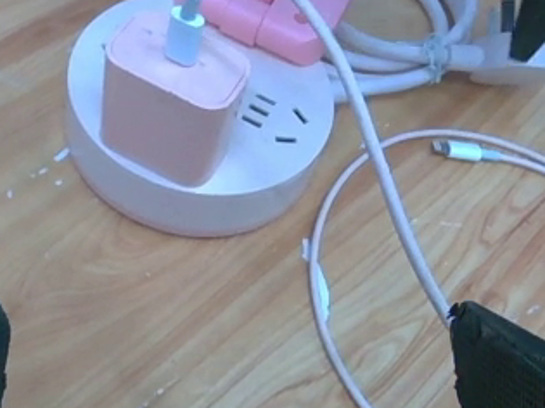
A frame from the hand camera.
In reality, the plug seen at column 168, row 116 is 4 centimetres wide.
